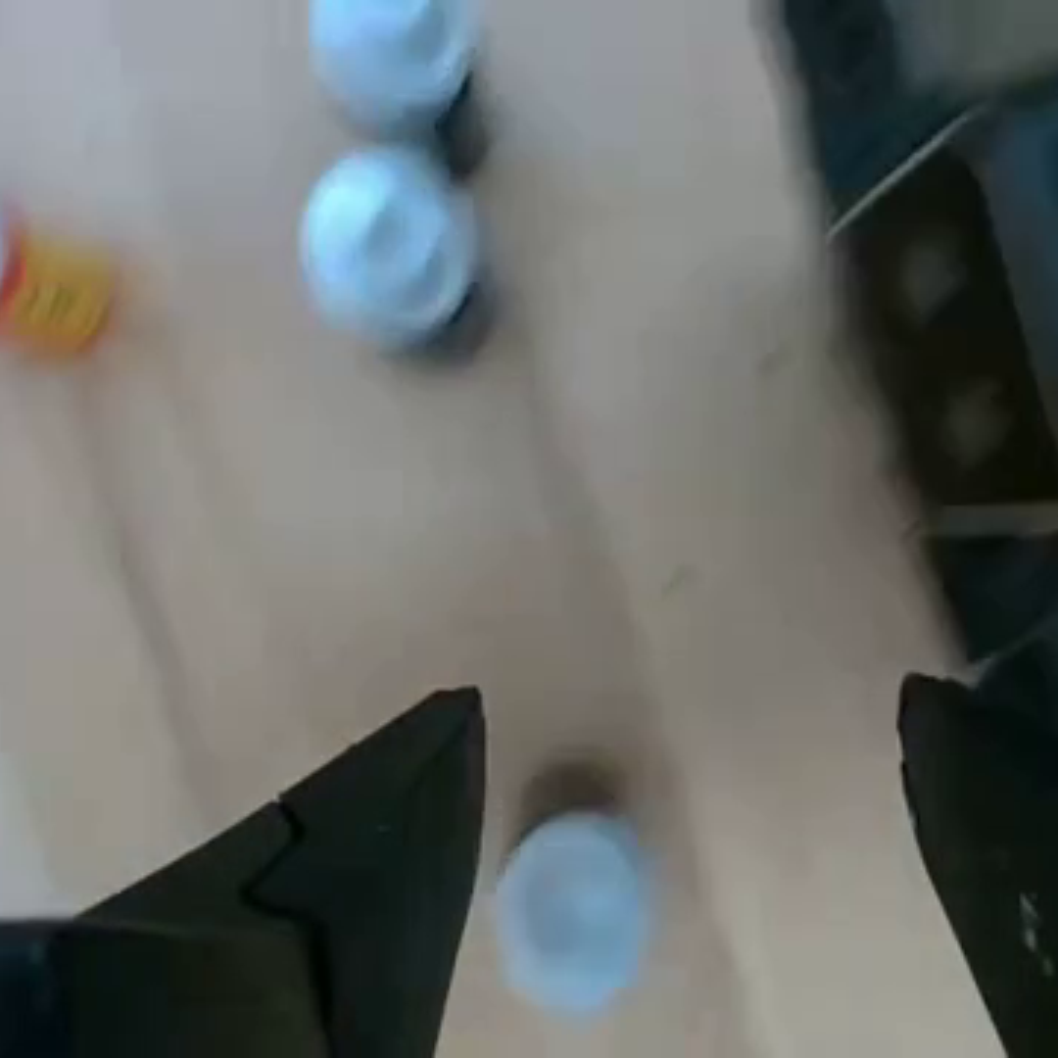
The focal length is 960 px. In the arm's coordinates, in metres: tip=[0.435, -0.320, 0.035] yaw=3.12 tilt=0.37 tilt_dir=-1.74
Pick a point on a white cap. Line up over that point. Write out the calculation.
White cap: at (577, 900)
Where the gripper would land: (657, 673)
Error right in the image ≈ -0.013 m
Error up in the image ≈ -0.018 m
Image right, in the arm's axes = (cos(yaw), sin(yaw)) = (cos(3.12), sin(3.12)) = (-1.000, 0.022)
Image up, in the arm's axes = (-sin(yaw), cos(yaw)) = (-0.022, -1.000)
Move = error right × image right + error up × image up = -0.013 × (-1.000, 0.022) + (-0.018) × (-0.022, -1.000) = (0.013, 0.018) m
New position = tip + move = (0.435, -0.320) + (0.013, 0.018) = (0.448, -0.302) m
Distance to move = √(0.013² + 0.018²) = 0.022 m
Already lined up (within 0.02 m)? 0.022 ≥ 0.02, so no
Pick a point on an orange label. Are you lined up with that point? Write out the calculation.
Orange label: at (54, 295)
Where the gripper would land: (657, 673)
Error right in the image ≈ -0.080 m
Error up in the image ≈ 0.051 m
Image right, in the arm's axes = (cos(yaw), sin(yaw)) = (cos(3.12), sin(3.12)) = (-1.000, 0.022)
Image up, in the arm's axes = (-sin(yaw), cos(yaw)) = (-0.022, -1.000)
Move = error right × image right + error up × image up = -0.080 × (-1.000, 0.022) + 0.051 × (-0.022, -1.000) = (0.079, -0.053) m
New position = tip + move = (0.435, -0.320) + (0.079, -0.053) = (0.514, -0.373) m
Distance to move = √(0.079² + (-0.053)²) = 0.095 m
Lined up (within 0.02 m)? 0.095 ≥ 0.02, so no
